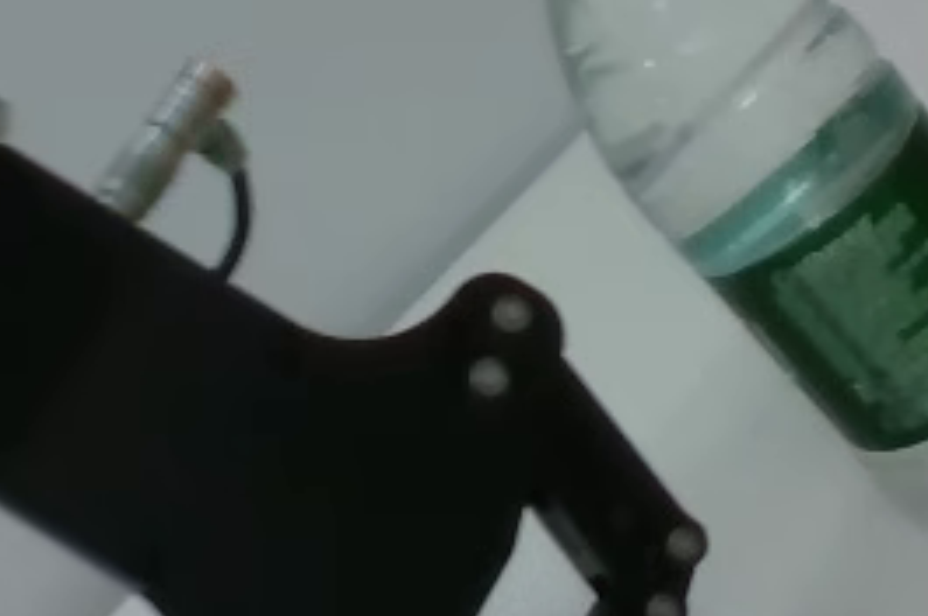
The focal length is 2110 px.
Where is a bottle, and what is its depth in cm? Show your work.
Location: (751, 117)
Edges: (688, 253), (894, 73)
Size in the image = √((894 − 688)² + (253 − 73)²) = 274 px
Actual size ≈ 5.6 cm
Distance = focal length × actual size ÷ size in the image = 2110 × 5.6 ÷ 274 = 43.1 cm
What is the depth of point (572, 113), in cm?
91.8
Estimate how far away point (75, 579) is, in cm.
86.1
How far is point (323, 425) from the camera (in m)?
0.297
